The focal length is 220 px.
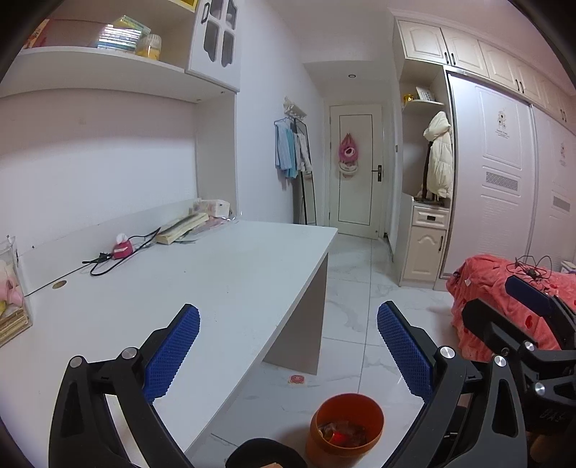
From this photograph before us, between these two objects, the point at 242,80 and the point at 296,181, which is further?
the point at 296,181

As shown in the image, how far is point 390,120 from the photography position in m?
2.447

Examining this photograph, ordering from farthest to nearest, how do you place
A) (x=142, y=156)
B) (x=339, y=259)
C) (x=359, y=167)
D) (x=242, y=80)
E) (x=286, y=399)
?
(x=359, y=167), (x=339, y=259), (x=242, y=80), (x=286, y=399), (x=142, y=156)

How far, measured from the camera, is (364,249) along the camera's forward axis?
2683mm

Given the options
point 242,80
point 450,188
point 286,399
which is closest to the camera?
point 286,399

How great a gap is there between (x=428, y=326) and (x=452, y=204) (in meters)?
0.973

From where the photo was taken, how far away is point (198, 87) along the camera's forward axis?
1.931ft

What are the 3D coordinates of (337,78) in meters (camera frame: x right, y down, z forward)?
(0.678, -2.271, 2.274)

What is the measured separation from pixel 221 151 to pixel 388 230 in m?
2.765

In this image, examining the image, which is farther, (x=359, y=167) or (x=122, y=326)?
(x=359, y=167)

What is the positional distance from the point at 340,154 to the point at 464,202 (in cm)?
195.5

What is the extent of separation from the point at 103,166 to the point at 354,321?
1527 mm

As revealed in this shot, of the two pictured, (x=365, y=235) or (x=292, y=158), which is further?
(x=365, y=235)

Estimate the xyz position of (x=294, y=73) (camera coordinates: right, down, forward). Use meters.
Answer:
(0.078, -1.760, 1.730)

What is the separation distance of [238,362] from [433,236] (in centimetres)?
181.5

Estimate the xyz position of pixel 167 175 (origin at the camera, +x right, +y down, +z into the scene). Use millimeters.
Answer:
(-454, -274, 727)

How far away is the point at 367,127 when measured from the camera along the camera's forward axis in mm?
2642

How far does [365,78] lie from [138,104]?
2817 mm

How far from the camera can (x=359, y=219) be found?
315.0 cm

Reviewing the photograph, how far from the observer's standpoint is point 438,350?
69 millimetres

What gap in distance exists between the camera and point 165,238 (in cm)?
59.6

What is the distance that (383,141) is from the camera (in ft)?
8.552

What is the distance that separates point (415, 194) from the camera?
1931mm
